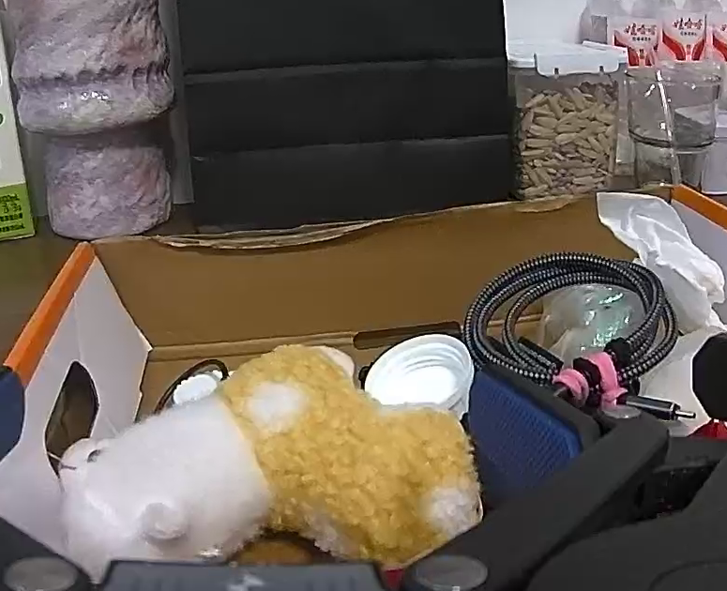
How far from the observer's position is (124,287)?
34.4 cm

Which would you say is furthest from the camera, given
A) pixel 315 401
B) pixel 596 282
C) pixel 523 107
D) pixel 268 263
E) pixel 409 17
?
pixel 523 107

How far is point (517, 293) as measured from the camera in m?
0.318

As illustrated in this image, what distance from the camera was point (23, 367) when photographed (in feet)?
0.727

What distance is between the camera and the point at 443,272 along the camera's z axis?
36.8 centimetres

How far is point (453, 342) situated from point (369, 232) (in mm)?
104

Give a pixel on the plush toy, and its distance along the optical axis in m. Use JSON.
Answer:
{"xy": [280, 461], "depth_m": 0.218}

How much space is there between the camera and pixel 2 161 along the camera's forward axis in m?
0.521

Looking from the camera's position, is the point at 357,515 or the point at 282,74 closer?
the point at 357,515

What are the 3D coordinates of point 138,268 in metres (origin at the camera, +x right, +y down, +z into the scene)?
(-0.113, -0.012, 0.342)

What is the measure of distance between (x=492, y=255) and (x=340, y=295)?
84 mm

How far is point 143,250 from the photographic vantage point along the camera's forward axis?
13.34 inches

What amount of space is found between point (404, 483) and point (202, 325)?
18.7cm

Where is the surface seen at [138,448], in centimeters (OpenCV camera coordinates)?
(-7.0, 5.0, 21.2)

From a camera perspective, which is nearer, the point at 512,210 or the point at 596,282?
the point at 596,282

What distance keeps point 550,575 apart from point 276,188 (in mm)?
495

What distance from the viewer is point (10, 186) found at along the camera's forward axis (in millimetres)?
531

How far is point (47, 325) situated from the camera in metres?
0.254
